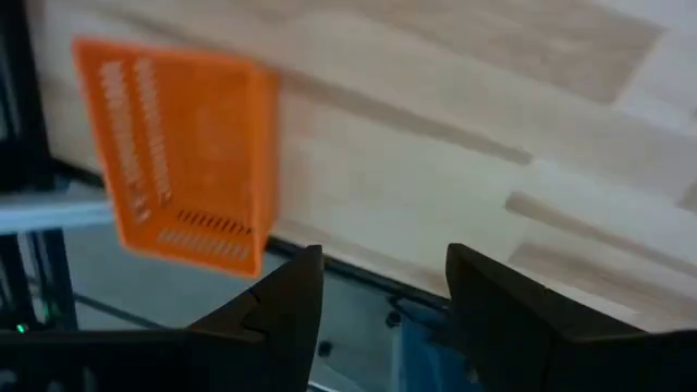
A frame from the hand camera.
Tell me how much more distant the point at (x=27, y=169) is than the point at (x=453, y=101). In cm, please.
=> 6.9
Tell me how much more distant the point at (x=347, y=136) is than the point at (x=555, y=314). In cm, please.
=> 19.5
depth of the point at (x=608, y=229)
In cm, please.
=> 25.5
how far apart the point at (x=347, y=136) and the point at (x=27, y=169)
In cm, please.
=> 28.2
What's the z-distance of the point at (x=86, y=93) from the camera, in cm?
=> 21.3
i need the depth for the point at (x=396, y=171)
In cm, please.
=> 26.4
